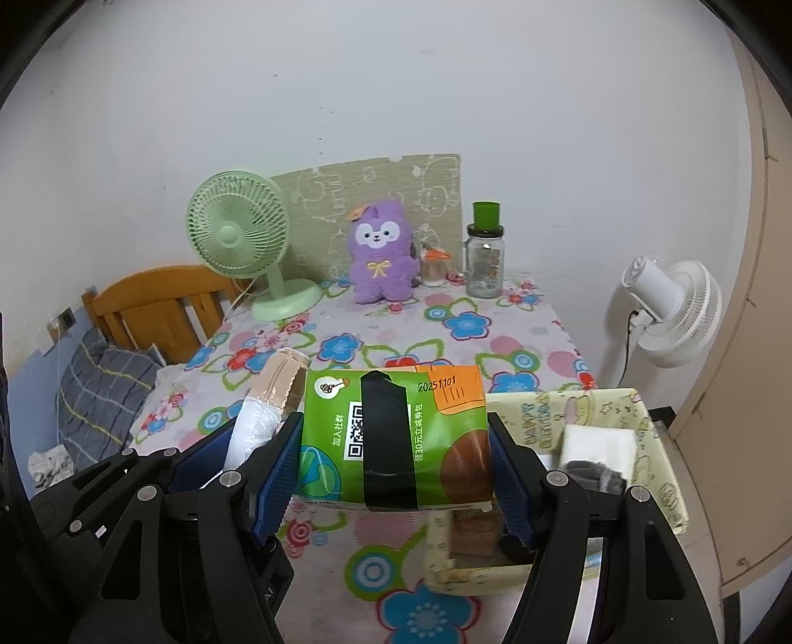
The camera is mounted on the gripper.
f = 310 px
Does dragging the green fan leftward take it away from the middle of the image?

yes

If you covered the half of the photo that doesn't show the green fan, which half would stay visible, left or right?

left

